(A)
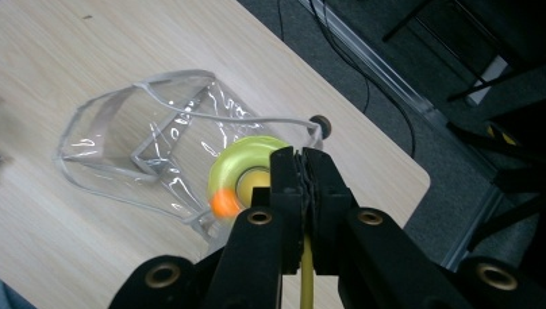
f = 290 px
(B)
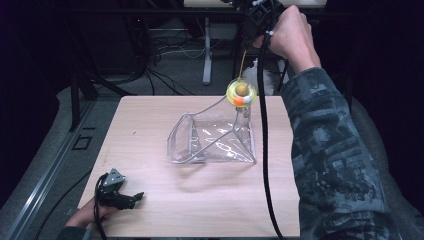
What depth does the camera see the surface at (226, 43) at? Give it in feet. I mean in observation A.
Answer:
1.8 feet
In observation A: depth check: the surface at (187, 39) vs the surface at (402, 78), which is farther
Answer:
The surface at (402, 78)
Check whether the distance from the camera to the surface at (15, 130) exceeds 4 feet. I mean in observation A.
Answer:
No
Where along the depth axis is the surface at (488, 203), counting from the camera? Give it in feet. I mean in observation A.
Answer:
4.5 feet
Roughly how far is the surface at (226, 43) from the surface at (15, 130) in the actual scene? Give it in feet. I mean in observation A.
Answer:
1.2 feet
